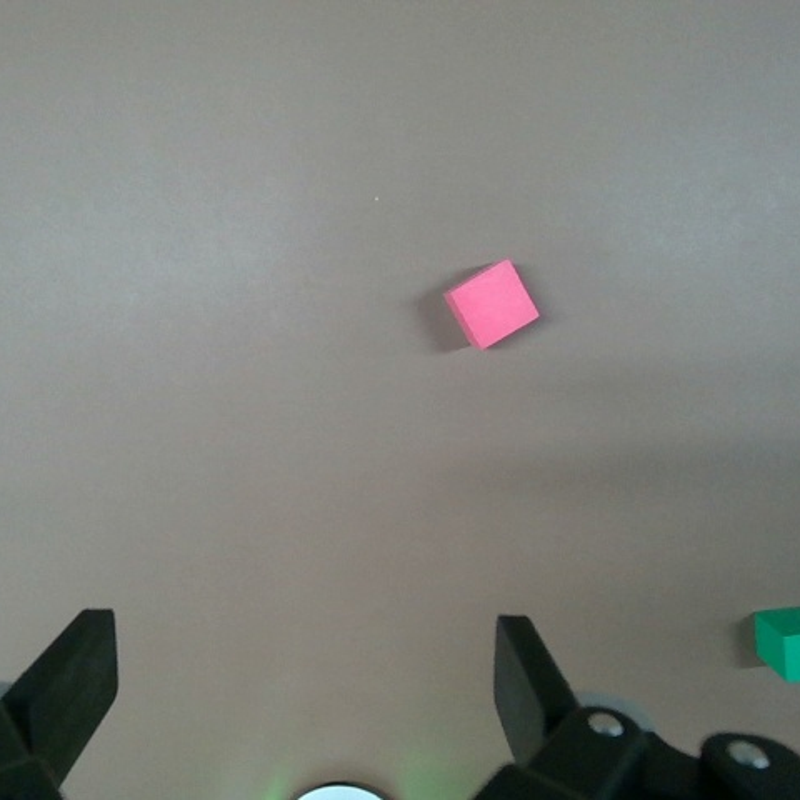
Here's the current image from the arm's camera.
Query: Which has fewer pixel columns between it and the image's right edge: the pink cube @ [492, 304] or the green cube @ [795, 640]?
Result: the green cube
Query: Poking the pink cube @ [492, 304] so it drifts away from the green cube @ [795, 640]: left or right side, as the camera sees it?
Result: right
